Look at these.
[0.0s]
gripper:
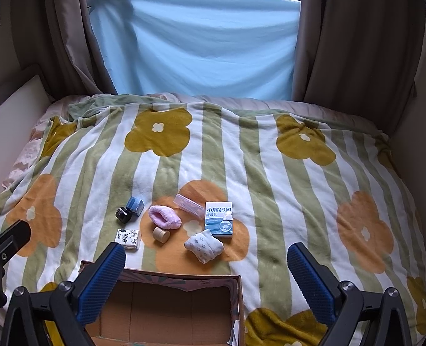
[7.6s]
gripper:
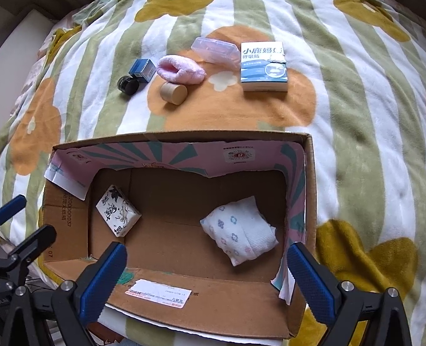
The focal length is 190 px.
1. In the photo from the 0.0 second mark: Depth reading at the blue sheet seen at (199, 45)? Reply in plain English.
Close to 33.7 inches.
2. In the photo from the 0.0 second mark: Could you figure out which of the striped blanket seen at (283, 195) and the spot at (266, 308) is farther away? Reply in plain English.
Looks like the striped blanket seen at (283, 195).
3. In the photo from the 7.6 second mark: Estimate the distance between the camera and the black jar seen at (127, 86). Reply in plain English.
Roughly 12.4 inches from the viewpoint.
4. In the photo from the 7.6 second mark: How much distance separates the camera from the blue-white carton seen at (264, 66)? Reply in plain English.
Depth: 9.2 inches.
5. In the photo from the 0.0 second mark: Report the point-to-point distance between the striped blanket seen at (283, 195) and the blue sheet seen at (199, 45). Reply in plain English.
Looks like 33.6 inches.
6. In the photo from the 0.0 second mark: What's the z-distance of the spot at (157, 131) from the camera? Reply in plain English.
It's 26.4 inches away.
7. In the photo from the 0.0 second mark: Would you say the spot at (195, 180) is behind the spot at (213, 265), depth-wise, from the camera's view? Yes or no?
yes
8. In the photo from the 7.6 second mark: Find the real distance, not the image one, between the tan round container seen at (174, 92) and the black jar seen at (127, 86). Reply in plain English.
Around 5.0 inches, point to point.
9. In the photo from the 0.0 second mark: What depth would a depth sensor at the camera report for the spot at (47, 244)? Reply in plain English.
15.4 inches or so.
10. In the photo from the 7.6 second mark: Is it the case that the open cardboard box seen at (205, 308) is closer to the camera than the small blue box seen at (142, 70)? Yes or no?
yes
